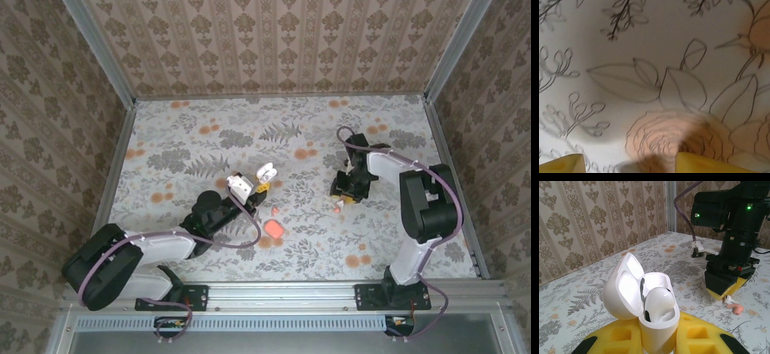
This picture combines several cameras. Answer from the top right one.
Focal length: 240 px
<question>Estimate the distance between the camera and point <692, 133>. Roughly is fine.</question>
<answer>In camera coordinates, point <692, 133> has a depth of 9 cm.</answer>
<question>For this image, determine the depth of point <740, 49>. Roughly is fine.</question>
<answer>Seen from the camera, point <740, 49> lies at a depth of 7 cm.</answer>
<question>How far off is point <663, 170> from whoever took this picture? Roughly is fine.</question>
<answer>The camera depth at point <663, 170> is 10 cm.</answer>
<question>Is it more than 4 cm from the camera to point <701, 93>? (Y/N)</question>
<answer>Y</answer>
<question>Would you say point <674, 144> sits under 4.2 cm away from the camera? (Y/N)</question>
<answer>N</answer>
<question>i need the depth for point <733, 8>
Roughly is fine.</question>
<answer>The z-distance from the camera to point <733, 8> is 7 cm.</answer>
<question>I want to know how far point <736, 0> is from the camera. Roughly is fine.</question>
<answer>Judging by eye, point <736, 0> is 6 cm from the camera.</answer>
